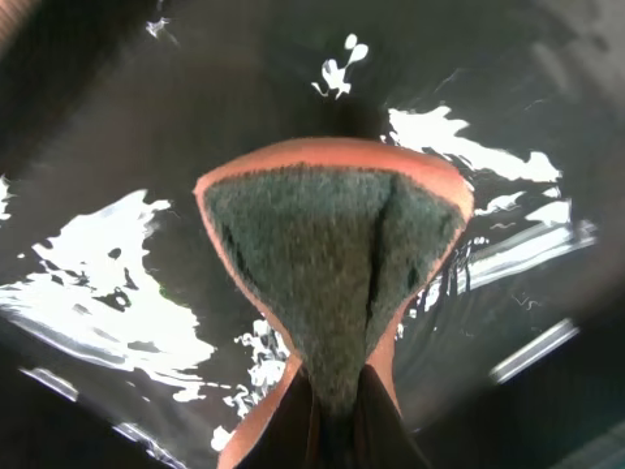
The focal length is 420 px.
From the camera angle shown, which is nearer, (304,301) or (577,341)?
(304,301)

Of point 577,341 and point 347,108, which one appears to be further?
point 577,341

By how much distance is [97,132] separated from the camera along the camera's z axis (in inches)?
5.14

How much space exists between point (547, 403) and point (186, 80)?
0.157m

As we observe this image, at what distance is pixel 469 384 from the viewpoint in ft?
0.524

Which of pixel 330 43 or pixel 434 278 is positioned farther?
pixel 434 278

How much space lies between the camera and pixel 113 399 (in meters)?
0.167

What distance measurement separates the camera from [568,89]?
0.121m

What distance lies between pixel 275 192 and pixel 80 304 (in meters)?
0.106

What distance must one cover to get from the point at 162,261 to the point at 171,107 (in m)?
0.051

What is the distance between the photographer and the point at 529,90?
0.121m

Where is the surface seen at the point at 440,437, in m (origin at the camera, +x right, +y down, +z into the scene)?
(0.051, 0.080, 0.163)

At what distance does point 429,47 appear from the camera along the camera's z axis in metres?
0.118

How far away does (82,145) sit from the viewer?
5.20 inches

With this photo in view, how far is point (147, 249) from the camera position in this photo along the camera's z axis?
144mm

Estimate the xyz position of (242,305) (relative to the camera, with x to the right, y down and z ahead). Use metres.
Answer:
(-0.024, 0.025, 0.151)
